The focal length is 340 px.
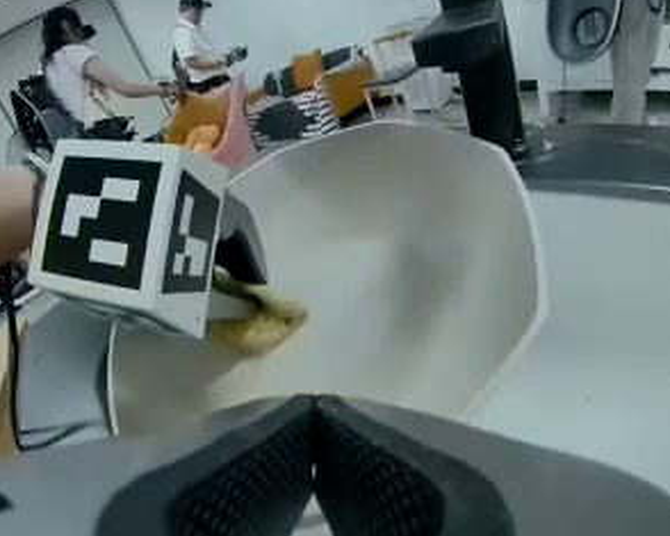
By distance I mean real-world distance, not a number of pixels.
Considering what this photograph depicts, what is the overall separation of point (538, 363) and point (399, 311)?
125 millimetres

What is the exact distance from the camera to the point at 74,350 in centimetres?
30.2

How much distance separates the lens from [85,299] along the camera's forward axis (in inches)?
4.89

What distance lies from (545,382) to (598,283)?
0.086 metres

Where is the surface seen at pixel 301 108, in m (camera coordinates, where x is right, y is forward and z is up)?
(-0.303, 2.972, 1.486)

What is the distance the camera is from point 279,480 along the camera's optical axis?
88 millimetres

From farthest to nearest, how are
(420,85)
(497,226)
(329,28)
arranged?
(329,28), (420,85), (497,226)

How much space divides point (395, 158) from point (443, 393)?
0.651 feet

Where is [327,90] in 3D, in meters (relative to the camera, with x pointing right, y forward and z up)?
(-0.064, 2.852, 1.607)

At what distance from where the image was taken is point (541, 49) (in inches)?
64.73

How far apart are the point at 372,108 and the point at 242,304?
281.9 centimetres

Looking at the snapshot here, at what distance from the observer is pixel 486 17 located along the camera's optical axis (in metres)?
0.131

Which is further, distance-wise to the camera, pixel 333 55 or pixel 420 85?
pixel 333 55

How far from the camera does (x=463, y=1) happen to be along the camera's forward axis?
0.618 feet

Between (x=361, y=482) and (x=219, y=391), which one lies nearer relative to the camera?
(x=361, y=482)

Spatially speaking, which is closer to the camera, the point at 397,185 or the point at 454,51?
the point at 454,51

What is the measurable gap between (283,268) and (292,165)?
0.349 feet

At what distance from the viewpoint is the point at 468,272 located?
9.45 inches

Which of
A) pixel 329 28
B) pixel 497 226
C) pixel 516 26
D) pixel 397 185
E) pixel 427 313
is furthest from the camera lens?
pixel 329 28

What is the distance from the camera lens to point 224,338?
0.294 metres

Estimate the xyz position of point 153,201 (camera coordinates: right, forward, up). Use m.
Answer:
(-0.072, 0.125, 0.025)

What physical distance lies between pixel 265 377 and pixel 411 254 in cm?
16.2

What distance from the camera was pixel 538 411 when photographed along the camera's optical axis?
0.236 metres
